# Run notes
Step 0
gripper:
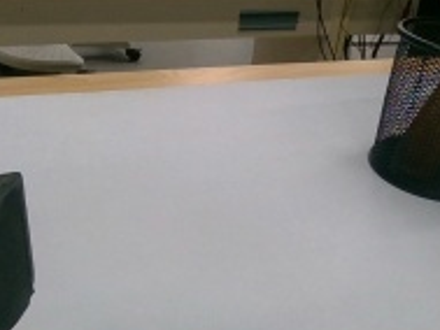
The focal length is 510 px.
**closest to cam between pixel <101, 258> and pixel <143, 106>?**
Pixel <101, 258>, it seems.

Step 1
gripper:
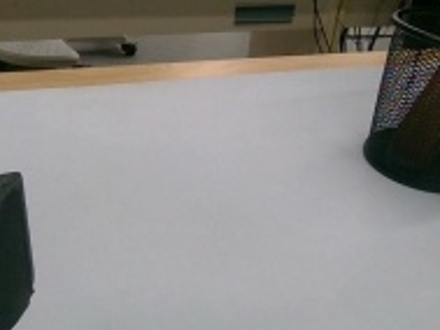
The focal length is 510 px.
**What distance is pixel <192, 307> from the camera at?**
I'd say 0.226 meters.

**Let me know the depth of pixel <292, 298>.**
About 0.237 meters from the camera.

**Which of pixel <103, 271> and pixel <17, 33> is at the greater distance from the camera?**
Pixel <17, 33>, it's more distant.

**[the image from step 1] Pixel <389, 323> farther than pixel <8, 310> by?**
Pixel <389, 323> is farther by 0.145 meters.

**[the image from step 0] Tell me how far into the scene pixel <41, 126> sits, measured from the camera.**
It's roughly 0.367 meters from the lens.

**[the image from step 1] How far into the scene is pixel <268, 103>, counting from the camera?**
0.429 meters from the camera.

